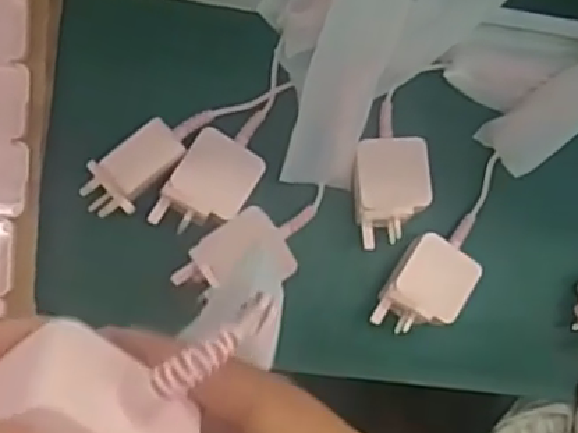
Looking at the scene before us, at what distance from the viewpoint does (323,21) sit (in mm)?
665

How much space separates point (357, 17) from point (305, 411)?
48.5 cm

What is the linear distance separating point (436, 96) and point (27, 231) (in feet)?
1.179

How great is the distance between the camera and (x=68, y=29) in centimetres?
83.6

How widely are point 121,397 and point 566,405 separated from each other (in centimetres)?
59.1

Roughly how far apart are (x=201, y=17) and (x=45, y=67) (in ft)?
0.738

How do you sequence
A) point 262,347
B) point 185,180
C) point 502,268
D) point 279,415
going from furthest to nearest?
point 502,268 > point 185,180 > point 262,347 > point 279,415

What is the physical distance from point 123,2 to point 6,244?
30.2 centimetres

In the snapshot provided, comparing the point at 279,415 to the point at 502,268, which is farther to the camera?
the point at 502,268

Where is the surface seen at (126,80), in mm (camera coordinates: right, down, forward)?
(-167, -140, 865)

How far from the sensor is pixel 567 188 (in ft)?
2.371

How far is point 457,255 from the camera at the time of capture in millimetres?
685

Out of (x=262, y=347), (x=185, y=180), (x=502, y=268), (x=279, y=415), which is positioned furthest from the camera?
(x=502, y=268)

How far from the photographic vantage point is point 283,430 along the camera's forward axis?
0.801 ft

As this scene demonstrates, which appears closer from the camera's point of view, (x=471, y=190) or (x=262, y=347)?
(x=262, y=347)

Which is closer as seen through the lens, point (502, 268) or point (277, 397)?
point (277, 397)

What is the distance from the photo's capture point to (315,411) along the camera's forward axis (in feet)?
0.802

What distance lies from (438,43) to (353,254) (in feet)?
0.631

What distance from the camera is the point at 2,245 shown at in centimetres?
65.7

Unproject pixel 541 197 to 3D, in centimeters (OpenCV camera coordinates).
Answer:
(22.3, -1.7, 72.2)

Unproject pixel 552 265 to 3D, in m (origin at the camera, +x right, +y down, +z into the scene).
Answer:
(0.237, 0.044, 0.731)

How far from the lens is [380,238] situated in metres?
0.696

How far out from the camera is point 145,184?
25.75 inches
